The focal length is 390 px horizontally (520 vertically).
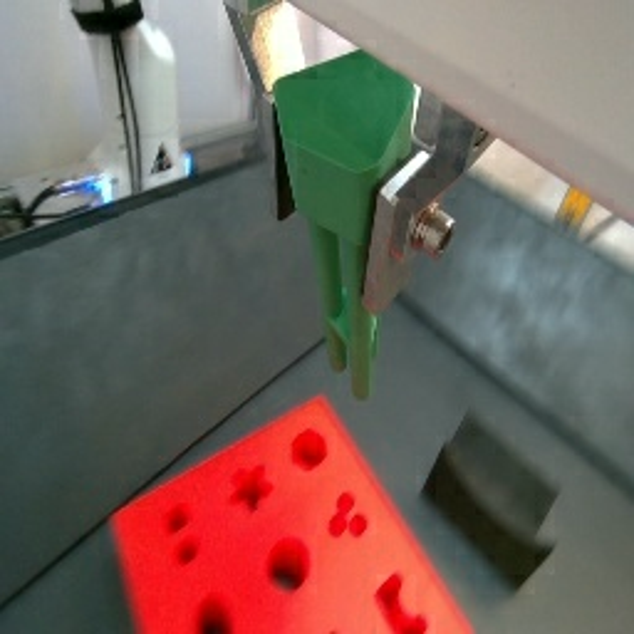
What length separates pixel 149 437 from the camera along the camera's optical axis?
0.411 metres

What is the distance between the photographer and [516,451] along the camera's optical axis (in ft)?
1.551

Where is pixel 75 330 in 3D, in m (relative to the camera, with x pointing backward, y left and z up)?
(-0.373, 0.227, -0.008)

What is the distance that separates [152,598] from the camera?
0.305 meters

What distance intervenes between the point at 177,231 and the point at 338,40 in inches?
23.67

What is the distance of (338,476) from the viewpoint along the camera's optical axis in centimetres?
39.6

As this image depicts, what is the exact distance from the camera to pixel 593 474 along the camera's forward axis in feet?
1.698

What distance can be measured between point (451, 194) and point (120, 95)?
20.81 inches

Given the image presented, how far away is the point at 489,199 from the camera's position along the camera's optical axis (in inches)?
25.30

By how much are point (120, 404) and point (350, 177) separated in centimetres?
36.5

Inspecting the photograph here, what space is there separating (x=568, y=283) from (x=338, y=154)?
23.75 inches

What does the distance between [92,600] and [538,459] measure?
53.4 cm

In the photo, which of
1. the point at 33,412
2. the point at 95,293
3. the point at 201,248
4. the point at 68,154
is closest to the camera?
the point at 33,412

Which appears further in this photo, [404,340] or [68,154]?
[68,154]

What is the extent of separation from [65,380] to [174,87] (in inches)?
14.34

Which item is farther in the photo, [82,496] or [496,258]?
[496,258]

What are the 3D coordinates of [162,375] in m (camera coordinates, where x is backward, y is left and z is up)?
(-0.424, 0.162, -0.046)

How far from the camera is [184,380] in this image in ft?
1.443

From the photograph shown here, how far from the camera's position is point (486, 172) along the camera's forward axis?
701 millimetres

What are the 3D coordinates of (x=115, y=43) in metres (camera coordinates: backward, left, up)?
(-0.494, 0.251, 0.267)

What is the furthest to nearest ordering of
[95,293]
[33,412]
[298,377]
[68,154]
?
[68,154]
[298,377]
[95,293]
[33,412]

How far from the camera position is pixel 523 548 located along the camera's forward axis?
38.0 cm
